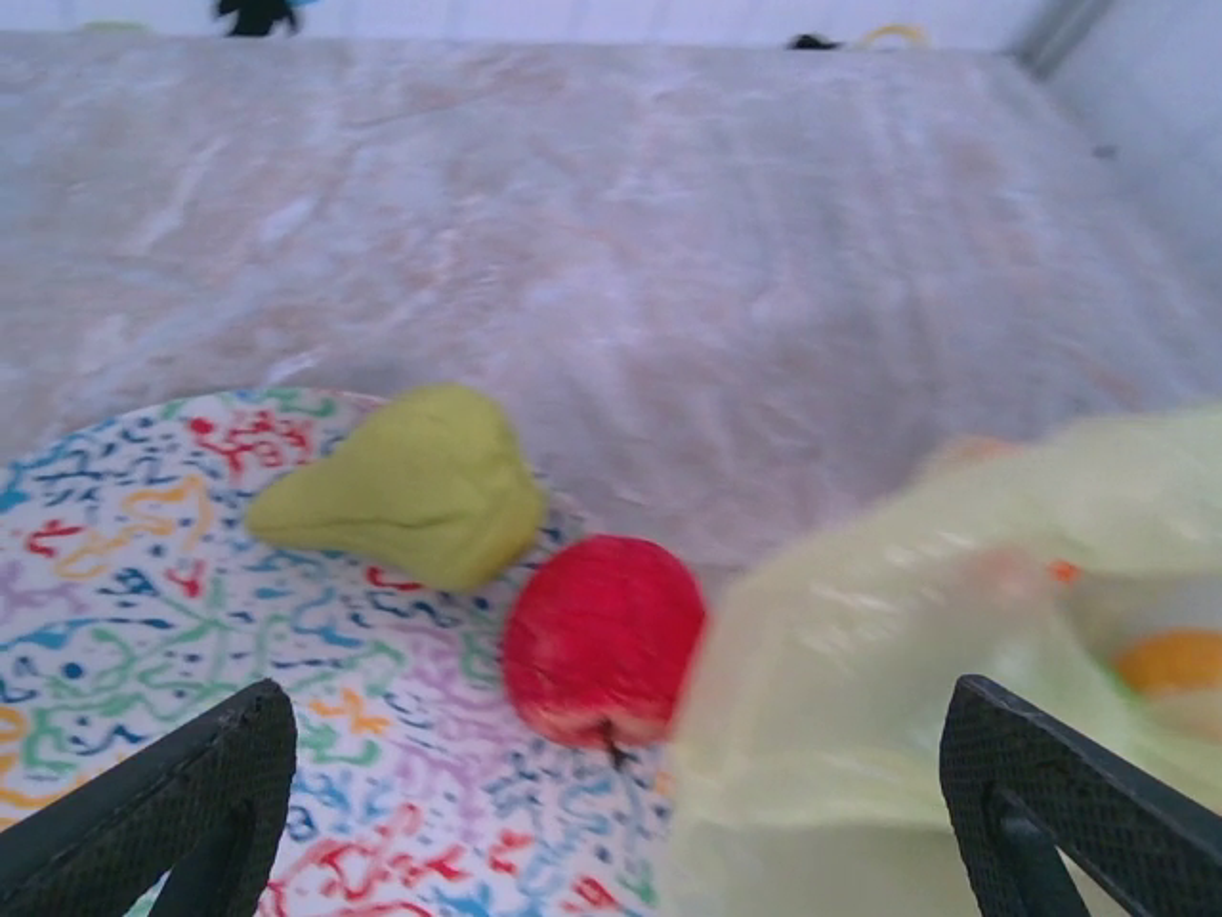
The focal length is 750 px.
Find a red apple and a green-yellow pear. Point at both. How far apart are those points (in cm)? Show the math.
Red apple: pixel (602, 640), depth ≈ 20.9 cm
Green-yellow pear: pixel (411, 484), depth ≈ 21.2 cm
Offset in the image plane ≈ 7.0 cm
Depth offset = 21.2 - 20.9 = 0.3 cm
Straight-line distance = sqrt(offset in the image plane^2 + depth offset^2) = sqrt(7.0^2 + 0.3^2) = 7.0 cm
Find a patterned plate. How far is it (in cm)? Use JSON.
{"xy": [115, 595], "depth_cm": 23.0}
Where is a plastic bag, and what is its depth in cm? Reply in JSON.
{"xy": [898, 669], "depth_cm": 18.1}
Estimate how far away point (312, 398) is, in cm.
27.3
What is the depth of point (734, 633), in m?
0.19
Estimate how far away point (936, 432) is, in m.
0.38
